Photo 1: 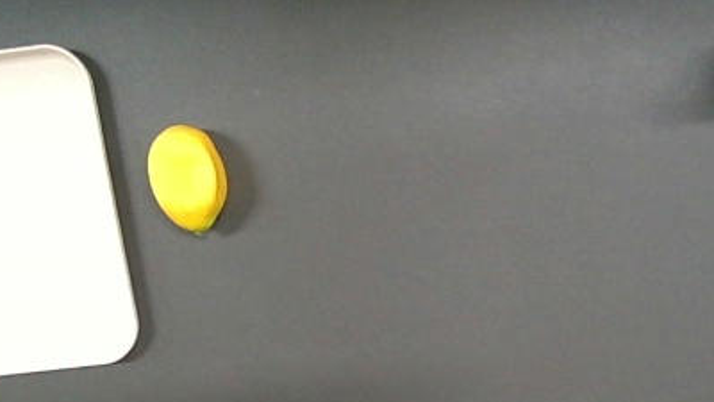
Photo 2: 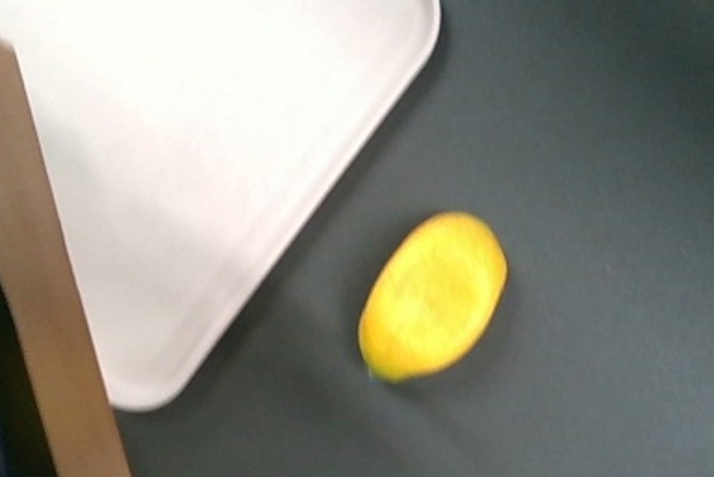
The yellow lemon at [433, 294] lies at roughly 323 mm from the camera.
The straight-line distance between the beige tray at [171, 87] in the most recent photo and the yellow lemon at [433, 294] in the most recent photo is 172 mm.
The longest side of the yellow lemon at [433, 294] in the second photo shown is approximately 86 mm.
